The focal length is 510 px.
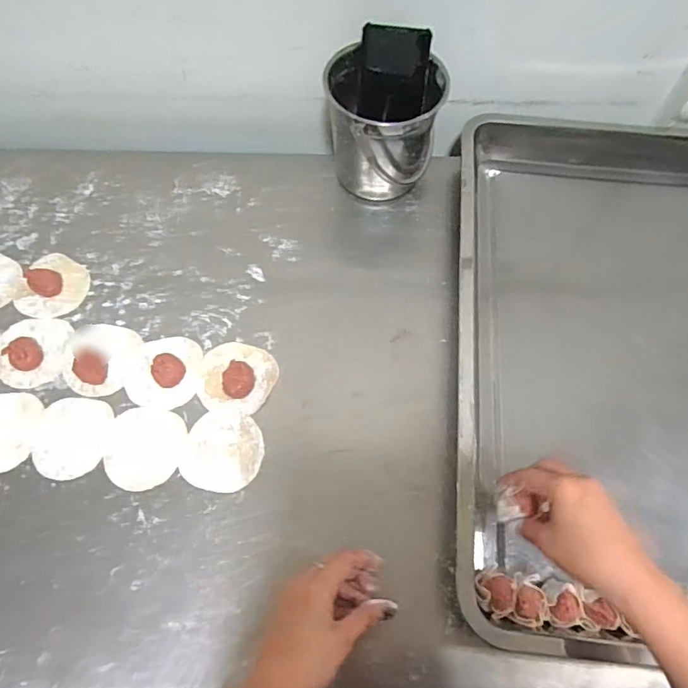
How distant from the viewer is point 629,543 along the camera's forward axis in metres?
0.35

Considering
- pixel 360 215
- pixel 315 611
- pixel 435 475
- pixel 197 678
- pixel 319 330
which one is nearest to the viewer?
pixel 315 611

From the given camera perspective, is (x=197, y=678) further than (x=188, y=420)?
No

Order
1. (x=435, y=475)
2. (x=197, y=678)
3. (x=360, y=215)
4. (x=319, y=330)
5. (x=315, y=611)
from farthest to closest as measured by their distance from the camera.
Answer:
(x=360, y=215) > (x=319, y=330) > (x=435, y=475) > (x=197, y=678) > (x=315, y=611)

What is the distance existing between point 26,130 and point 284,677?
33.94 inches

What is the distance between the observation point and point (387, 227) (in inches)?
24.68

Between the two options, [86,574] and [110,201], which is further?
[110,201]

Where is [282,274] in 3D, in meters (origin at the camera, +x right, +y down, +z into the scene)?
(-0.073, -0.082, 0.598)

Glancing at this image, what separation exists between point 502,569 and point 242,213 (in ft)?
1.61

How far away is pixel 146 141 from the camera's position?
0.84 meters

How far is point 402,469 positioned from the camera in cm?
51.8

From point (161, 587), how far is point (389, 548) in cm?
21.3

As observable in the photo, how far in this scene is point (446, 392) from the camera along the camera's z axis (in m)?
0.54

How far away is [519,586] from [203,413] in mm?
338

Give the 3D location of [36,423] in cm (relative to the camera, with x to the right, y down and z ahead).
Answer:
(-31.6, 8.2, 52.0)

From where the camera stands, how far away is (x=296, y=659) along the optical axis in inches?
14.26

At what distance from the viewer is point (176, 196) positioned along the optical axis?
2.116 ft

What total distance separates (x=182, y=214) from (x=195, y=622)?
45.3 cm

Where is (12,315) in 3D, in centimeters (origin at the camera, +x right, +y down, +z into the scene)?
(-37.5, -3.2, 57.2)

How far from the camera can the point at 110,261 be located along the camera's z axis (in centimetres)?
60.3

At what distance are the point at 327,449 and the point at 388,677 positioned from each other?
0.668ft

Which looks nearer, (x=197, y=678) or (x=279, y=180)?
(x=197, y=678)

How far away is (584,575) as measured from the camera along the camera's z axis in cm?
35.8
